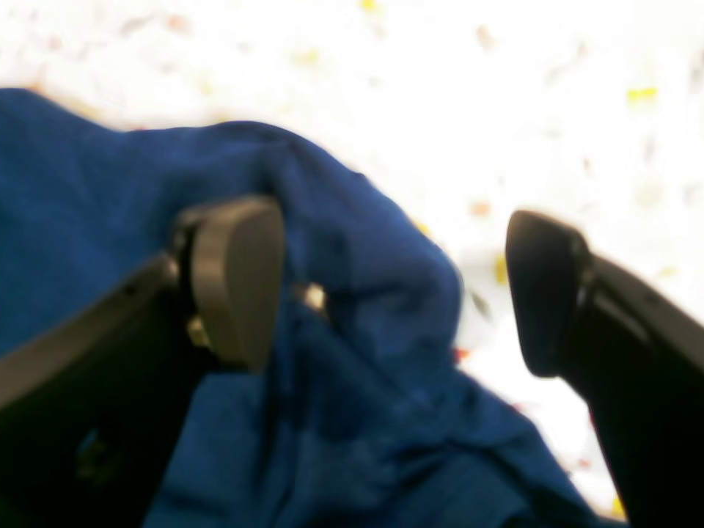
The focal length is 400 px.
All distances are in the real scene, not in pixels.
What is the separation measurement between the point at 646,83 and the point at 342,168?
0.366 feet

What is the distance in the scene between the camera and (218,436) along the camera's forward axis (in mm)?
190

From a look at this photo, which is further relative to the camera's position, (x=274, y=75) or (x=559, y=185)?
(x=274, y=75)

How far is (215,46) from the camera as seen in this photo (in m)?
0.18

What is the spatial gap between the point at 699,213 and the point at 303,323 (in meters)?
0.15

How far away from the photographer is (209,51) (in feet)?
0.59

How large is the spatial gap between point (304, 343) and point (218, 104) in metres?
0.11

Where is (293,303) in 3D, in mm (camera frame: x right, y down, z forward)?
(-23, 16, 168)

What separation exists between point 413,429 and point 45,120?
225 mm

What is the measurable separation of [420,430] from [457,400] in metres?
0.02

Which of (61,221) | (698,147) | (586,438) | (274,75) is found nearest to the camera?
(698,147)

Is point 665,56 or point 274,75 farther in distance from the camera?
point 274,75

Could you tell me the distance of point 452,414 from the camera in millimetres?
156

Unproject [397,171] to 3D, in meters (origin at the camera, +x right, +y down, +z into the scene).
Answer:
(0.018, -0.037, 0.160)

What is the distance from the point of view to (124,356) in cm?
6.7

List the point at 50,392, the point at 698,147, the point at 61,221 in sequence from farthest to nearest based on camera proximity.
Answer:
the point at 61,221
the point at 698,147
the point at 50,392

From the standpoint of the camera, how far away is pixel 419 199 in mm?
158

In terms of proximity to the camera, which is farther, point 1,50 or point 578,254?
point 1,50

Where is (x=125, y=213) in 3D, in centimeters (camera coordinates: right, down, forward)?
(-9.7, -2.2, 18.3)

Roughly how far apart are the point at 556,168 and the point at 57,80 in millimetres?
234

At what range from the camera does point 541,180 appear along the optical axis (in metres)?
0.14

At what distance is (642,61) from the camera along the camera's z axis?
0.13 metres

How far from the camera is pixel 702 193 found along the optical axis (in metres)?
0.13
